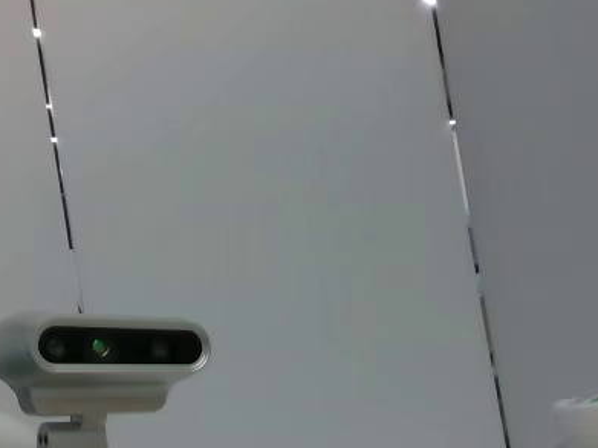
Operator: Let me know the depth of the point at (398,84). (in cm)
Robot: approx. 95.4 cm
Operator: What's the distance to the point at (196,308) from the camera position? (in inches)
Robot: approx. 34.1 in
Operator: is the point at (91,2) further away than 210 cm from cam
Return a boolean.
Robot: false
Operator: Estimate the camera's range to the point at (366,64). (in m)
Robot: approx. 0.947 m
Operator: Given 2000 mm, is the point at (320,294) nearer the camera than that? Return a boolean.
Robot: true
